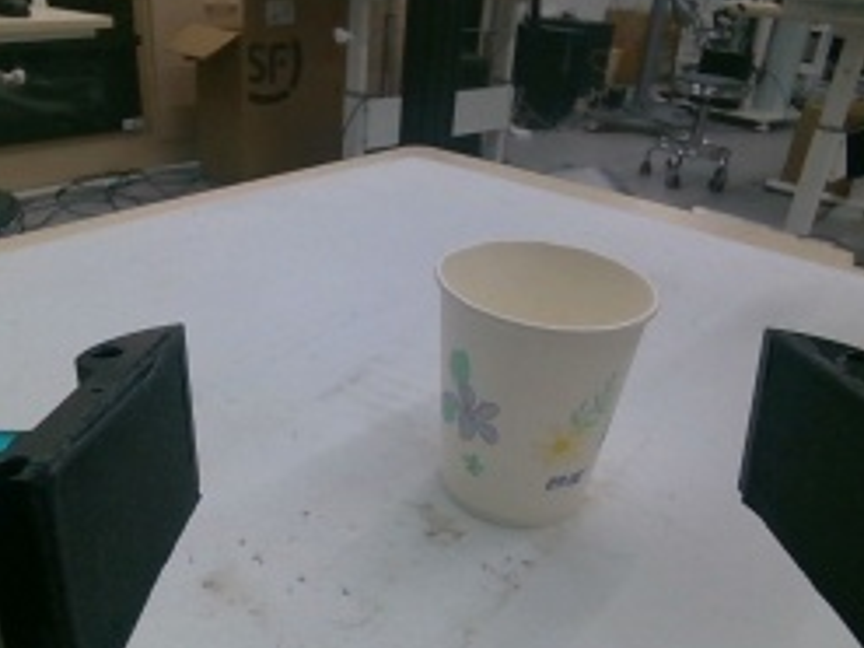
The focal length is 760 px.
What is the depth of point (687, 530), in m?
0.268
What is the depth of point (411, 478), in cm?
28.4
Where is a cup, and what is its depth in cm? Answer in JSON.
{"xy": [512, 401], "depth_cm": 23.3}
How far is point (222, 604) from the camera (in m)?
0.224
